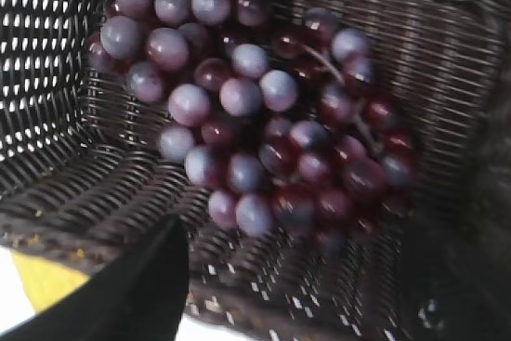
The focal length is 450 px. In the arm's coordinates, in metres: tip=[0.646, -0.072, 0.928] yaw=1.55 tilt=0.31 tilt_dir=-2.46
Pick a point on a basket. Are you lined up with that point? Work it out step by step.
Basket: at (307, 329)
Going straight down, the gripper lands at: (336, 163)
Gap right in the picture ≈ -0.004 m
Gap up in the picture ≈ -0.050 m
Picture right, in the arm's axes = (cos(yaw), sin(yaw)) = (cos(1.55), sin(1.55)) = (0.021, 1.000)
Picture up, in the arm's axes = (-sin(yaw), cos(yaw)) = (-1.000, 0.021)
Move = gap right * picture right + gap up * picture up = -0.004 * (0.021, 1.000) + (-0.050) * (-1.000, 0.021) = (0.050, -0.005) m
Target = tip + move = (0.646, -0.072) + (0.050, -0.005) = (0.696, -0.077) m
Distance to move = sqrt(0.050^2 + (-0.005)^2) = 0.050 m
Lined up (within 0.02 m)? 0.050 >= 0.02, so no
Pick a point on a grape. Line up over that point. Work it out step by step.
Grape: at (277, 156)
Going straight down, the gripper lands at: (336, 163)
Gap right in the picture ≈ -0.030 m
Gap up in the picture ≈ 0.002 m
Picture right, in the arm's axes = (cos(yaw), sin(yaw)) = (cos(1.55), sin(1.55)) = (0.021, 1.000)
Picture up, in the arm's axes = (-sin(yaw), cos(yaw)) = (-1.000, 0.021)
Move = gap right * picture right + gap up * picture up = -0.030 * (0.021, 1.000) + 0.002 * (-1.000, 0.021) = (-0.003, -0.030) m
Target = tip + move = (0.646, -0.072) + (-0.003, -0.030) = (0.643, -0.102) m
Distance to move = sqrt((-0.003)^2 + (-0.030)^2) = 0.030 m
Lined up already (within 0.02 m)? 0.030 >= 0.02, so no
